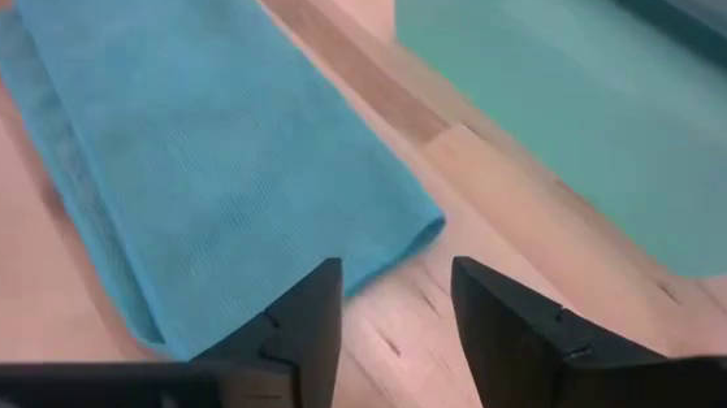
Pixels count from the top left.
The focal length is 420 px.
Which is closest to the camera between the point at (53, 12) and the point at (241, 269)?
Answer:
point at (241, 269)
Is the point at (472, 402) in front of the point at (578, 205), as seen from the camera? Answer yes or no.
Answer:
yes
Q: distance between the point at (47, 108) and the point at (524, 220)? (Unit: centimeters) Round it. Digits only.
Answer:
28
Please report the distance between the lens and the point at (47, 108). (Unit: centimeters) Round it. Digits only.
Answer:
24
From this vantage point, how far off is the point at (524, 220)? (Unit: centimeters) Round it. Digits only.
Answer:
23
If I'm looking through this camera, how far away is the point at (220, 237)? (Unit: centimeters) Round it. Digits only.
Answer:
21
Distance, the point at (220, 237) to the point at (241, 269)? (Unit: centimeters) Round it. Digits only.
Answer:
2
